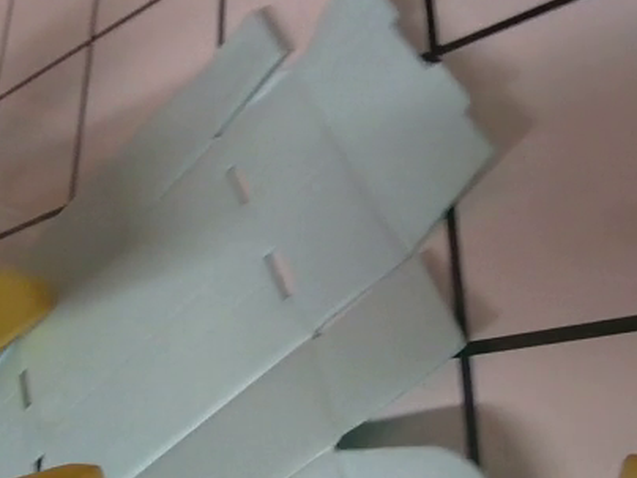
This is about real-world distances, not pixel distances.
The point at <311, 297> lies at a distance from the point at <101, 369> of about 0.110 metres.
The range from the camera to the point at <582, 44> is 0.178 metres.
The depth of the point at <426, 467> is 0.168 metres.
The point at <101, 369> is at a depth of 0.264 metres.
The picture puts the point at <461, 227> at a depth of 0.184 metres.
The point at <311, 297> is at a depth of 0.210 metres.
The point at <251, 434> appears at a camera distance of 0.208 metres.
